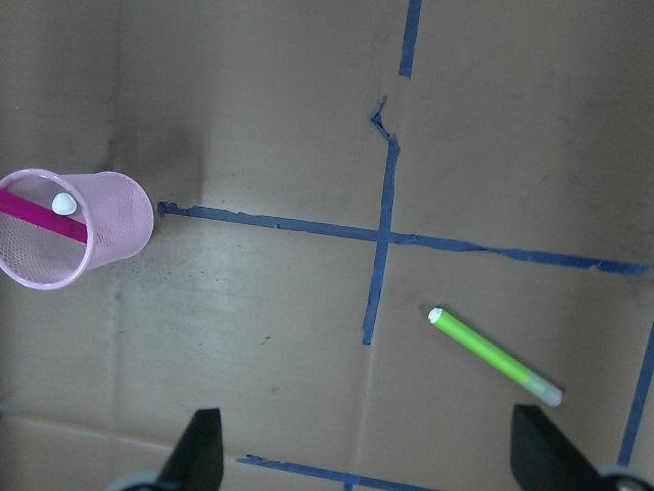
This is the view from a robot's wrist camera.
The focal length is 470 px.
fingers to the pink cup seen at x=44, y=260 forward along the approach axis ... 228 millimeters.
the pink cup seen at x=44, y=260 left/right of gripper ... Left.
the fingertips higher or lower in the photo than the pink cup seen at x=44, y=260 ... Lower.
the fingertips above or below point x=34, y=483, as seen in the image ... Above.
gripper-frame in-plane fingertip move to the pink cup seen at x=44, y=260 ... Left by 244 millimeters; up by 26 millimeters.
